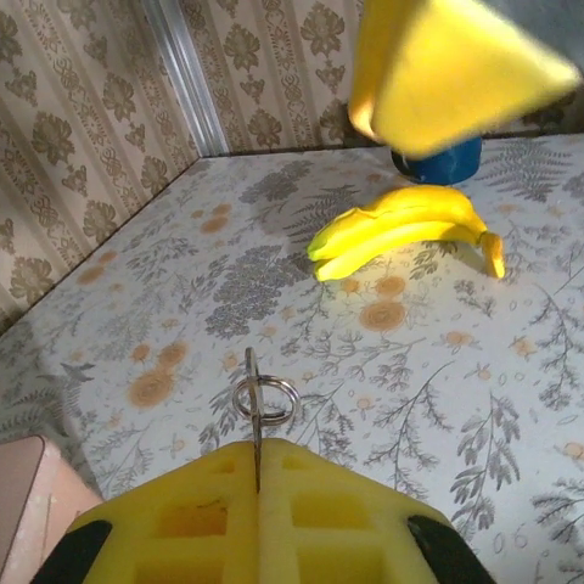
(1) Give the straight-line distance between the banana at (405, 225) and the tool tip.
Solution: 16.0 in.
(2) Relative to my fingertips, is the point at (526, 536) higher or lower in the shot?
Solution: Lower.
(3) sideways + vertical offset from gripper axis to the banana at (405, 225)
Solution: 5.8 in to the right, 2.7 in down.
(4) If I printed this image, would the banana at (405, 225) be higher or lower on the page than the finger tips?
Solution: Higher.
